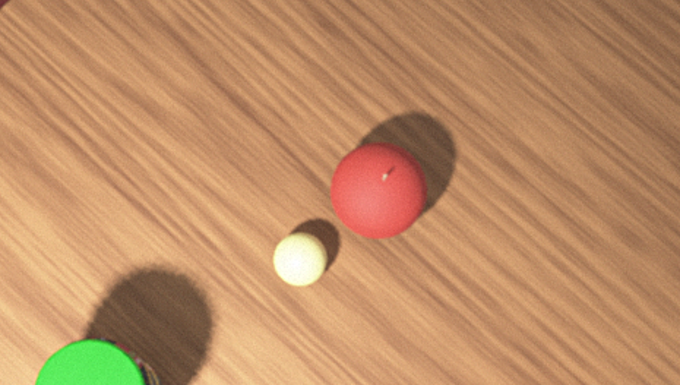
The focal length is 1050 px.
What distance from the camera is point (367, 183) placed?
81.9 centimetres

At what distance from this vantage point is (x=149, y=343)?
0.845 m

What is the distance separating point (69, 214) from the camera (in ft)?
2.841

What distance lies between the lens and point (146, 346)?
2.769ft

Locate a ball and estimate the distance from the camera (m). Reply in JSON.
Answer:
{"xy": [300, 259], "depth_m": 0.828}

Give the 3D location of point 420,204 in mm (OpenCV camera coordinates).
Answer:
(64, 9, 835)

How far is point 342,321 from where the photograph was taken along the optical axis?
0.862 m

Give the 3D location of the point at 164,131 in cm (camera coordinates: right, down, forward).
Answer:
(-14.9, -5.2, 89.0)

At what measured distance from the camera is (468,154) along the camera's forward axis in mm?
905

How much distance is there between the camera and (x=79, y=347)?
0.704 meters

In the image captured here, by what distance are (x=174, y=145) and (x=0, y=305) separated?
0.642 feet

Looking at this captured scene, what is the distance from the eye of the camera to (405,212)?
826 millimetres
